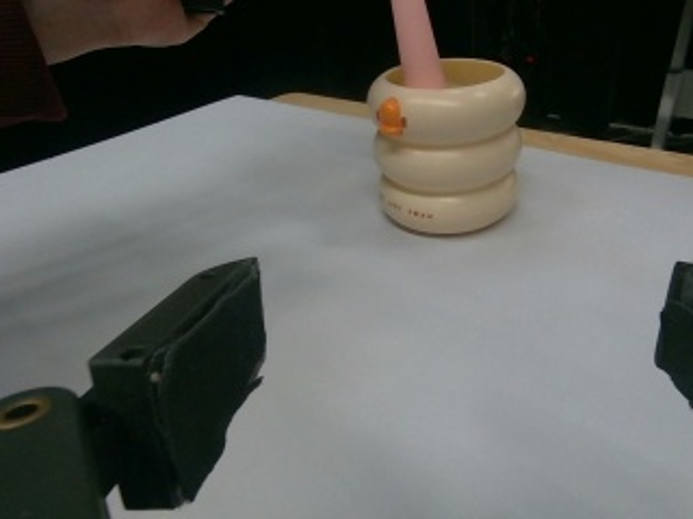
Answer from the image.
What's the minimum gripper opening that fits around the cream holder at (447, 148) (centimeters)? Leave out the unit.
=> 9.6
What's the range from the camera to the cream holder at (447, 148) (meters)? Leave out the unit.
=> 0.291
